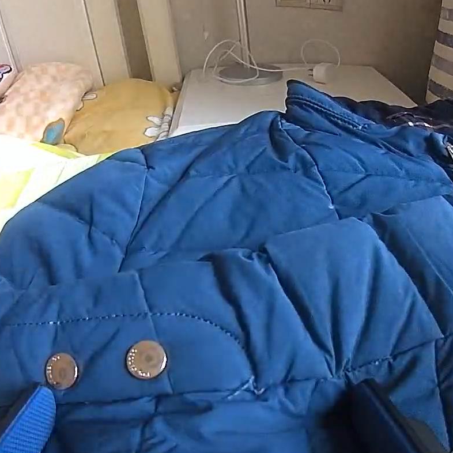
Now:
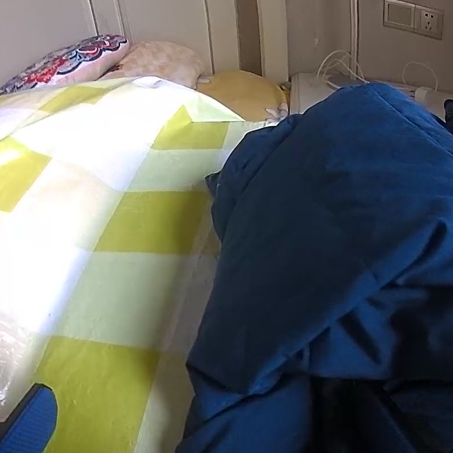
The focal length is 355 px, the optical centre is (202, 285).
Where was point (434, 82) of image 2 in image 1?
[336, 56]
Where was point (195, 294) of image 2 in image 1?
out of view
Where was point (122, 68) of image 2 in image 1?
[5, 100]
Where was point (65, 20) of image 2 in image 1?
out of view
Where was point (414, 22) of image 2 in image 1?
out of view
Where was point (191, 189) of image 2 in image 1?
out of view
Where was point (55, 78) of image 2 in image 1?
out of view
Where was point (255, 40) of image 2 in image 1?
[140, 45]
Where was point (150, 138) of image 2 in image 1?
out of view
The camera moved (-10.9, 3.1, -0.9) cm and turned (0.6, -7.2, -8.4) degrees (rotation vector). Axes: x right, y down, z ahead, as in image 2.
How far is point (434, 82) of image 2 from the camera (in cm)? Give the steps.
Same point in image 1: (336, 56)
Lens distortion: too large to triangulate
Depth: about 70.0 cm
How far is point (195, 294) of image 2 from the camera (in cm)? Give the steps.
Same point in image 1: out of view, so can't triangulate
Depth: about 16.5 cm
